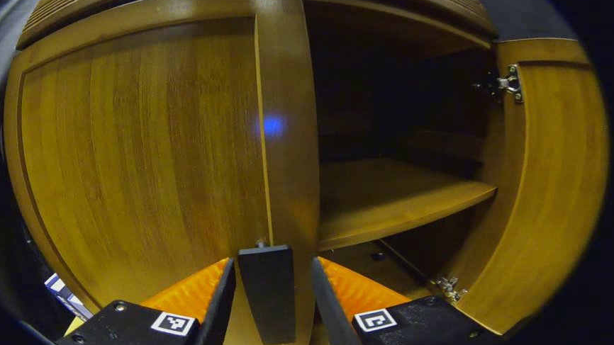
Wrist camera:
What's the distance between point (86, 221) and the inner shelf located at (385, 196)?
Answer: 288 millimetres
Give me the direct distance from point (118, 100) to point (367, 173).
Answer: 322 millimetres
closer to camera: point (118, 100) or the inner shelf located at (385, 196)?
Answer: point (118, 100)
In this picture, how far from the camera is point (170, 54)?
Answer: 98 millimetres
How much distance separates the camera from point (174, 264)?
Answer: 136 millimetres
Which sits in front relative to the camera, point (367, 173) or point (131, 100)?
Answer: point (131, 100)
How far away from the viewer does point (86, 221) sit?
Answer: 107 millimetres
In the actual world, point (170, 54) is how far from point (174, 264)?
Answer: 166 millimetres
